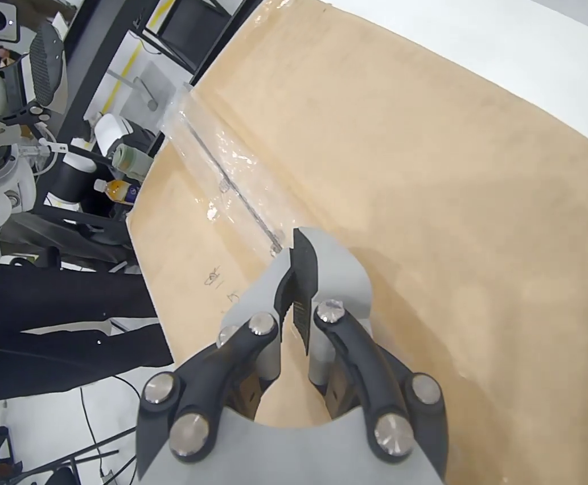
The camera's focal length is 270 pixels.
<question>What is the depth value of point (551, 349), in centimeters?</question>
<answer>The depth is 8.4 cm.</answer>
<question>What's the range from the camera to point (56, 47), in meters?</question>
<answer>The depth is 0.184 m.</answer>
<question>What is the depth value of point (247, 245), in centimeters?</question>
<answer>16.8 cm, roughly.</answer>
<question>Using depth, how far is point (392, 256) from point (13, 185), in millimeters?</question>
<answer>The distance is about 382 mm.</answer>
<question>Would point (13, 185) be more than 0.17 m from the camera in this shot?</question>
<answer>Yes</answer>
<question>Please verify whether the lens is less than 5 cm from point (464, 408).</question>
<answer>No</answer>
